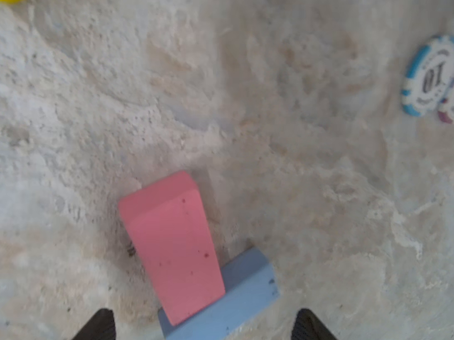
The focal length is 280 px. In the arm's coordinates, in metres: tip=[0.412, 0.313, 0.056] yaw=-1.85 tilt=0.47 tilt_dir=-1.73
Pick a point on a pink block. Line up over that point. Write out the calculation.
Pink block: pixel (172, 242)
Going straight down, the gripper lands at: (179, 275)
Error right in the image ≈ -0.002 m
Error up in the image ≈ 0.016 m
Image right, in the arm's axes = (cos(yaw), sin(yaw)) = (cos(-1.85), sin(-1.85)) = (-0.276, -0.961)
Image up, in the arm's axes = (-sin(yaw), cos(yaw)) = (0.961, -0.276)
Move = error right × image right + error up × image up = -0.002 × (-0.276, -0.961) + 0.016 × (0.961, -0.276) = (0.016, -0.002) m
New position = tip + move = (0.412, 0.313) + (0.016, -0.002) = (0.428, 0.311) m
Length of the move = √(0.016² + (-0.002)²) = 0.016 m
Lined up to begin with (within 0.02 m)? 0.016 < 0.02, so yes
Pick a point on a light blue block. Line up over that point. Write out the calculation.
Light blue block: pixel (228, 307)
Going straight down, the gripper lands at: (179, 275)
Error right in the image ≈ 0.025 m
Error up in the image ≈ -0.030 m
Image right, in the arm's axes = (cos(yaw), sin(yaw)) = (cos(-1.85), sin(-1.85)) = (-0.276, -0.961)
Image up, in the arm's axes = (-sin(yaw), cos(yaw)) = (0.961, -0.276)
Move = error right × image right + error up × image up = 0.025 × (-0.276, -0.961) + (-0.030) × (0.961, -0.276) = (-0.036, -0.016) m
New position = tip + move = (0.412, 0.313) + (-0.036, -0.016) = (0.376, 0.297) m
Length of the move = √((-0.036)² + (-0.016)²) = 0.039 m
Lined up to begin with (within 0.02 m)? 0.039 ≥ 0.02, so no
